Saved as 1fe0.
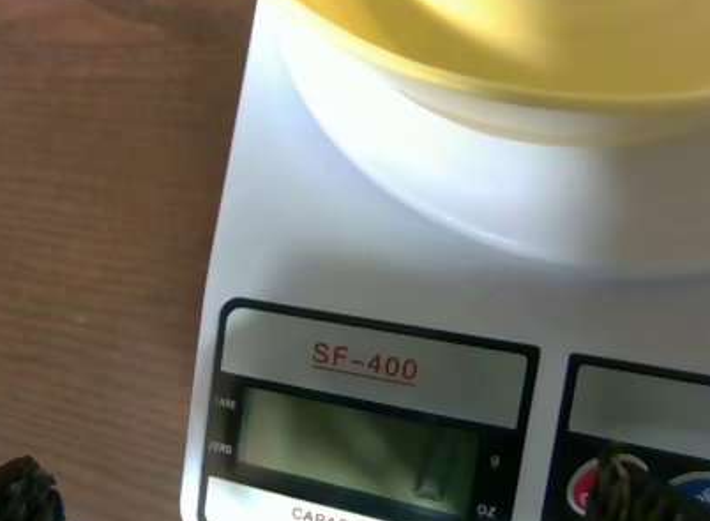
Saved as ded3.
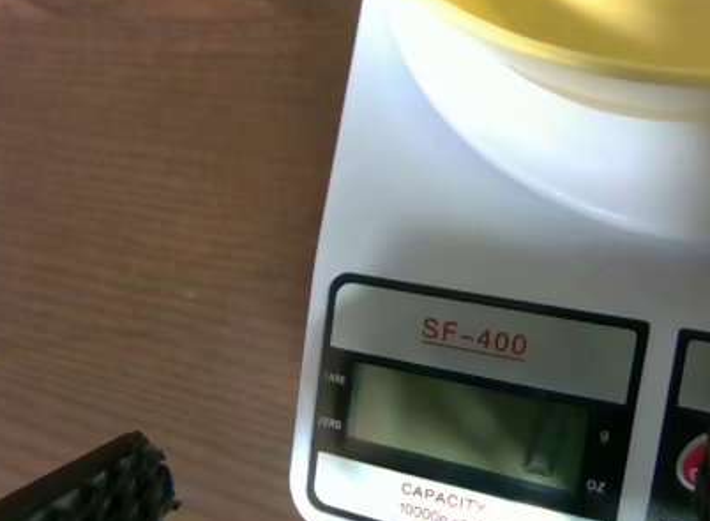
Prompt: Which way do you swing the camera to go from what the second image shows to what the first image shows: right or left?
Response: Right

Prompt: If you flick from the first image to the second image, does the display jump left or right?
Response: Right

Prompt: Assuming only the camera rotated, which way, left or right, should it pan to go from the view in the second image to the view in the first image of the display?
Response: Right

